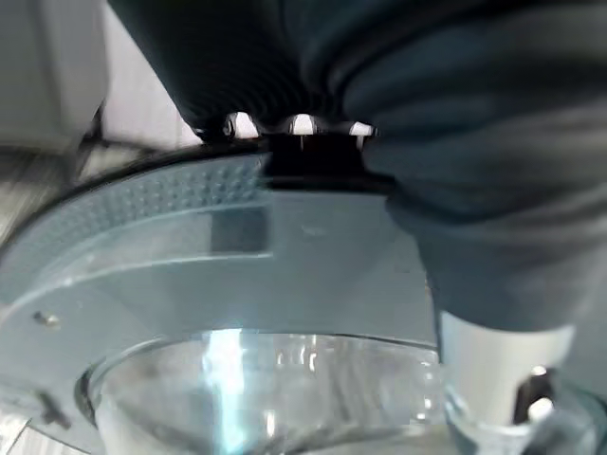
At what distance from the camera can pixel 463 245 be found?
5.9 cm

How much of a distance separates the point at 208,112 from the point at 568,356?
0.606ft

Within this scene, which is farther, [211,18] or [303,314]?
[303,314]

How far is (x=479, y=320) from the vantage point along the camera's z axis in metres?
0.068

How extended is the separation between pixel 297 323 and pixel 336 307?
0.058 ft

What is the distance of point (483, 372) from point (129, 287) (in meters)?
0.116

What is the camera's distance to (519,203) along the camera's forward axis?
0.168ft

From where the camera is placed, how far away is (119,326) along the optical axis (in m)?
0.124

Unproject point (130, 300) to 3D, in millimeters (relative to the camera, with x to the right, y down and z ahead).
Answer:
(-68, 21, 113)

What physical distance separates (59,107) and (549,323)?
0.836 metres

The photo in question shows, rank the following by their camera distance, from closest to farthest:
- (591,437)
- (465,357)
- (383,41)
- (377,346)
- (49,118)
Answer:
(383,41), (465,357), (377,346), (591,437), (49,118)

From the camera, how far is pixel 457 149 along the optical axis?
0.048 metres

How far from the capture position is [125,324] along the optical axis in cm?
12.3

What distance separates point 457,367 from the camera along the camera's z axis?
0.079 metres

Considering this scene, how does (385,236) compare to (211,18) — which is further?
(385,236)

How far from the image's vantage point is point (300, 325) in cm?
12.0

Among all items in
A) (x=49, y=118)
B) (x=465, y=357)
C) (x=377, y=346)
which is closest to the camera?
(x=465, y=357)

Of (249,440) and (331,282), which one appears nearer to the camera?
(331,282)

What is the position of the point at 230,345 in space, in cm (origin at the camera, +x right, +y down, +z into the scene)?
(-3.7, 4.8, 14.0)

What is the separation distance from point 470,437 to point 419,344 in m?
0.040

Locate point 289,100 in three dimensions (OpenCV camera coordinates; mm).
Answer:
(-5, -32, 67)

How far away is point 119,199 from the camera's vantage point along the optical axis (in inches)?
3.72

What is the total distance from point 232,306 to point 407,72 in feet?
0.312
